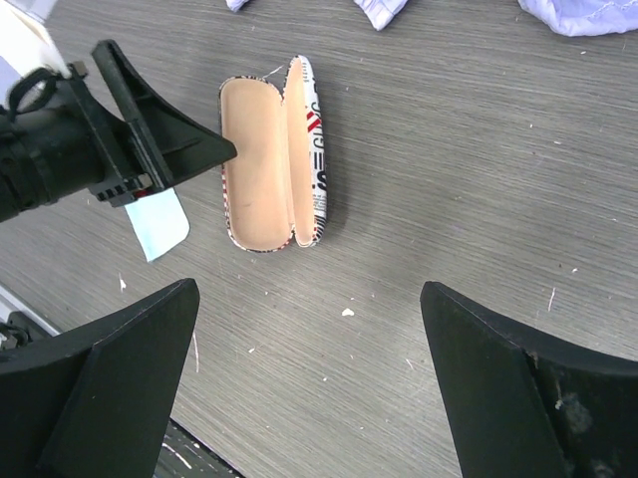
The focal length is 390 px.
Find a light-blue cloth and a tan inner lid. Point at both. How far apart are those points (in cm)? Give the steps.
Light-blue cloth: at (158, 218), depth ≈ 43.4 cm
Tan inner lid: at (269, 186), depth ≈ 35.2 cm
Gap across the image ≈ 13.6 cm
Depth gap = 43.4 − 35.2 = 8.2 cm
Distance = √(gap across the image² + depth gap²) = √(13.6² + 8.2²) = 15.9 cm
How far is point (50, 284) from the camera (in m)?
0.512
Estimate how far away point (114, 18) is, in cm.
48.2
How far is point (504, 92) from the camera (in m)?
0.291
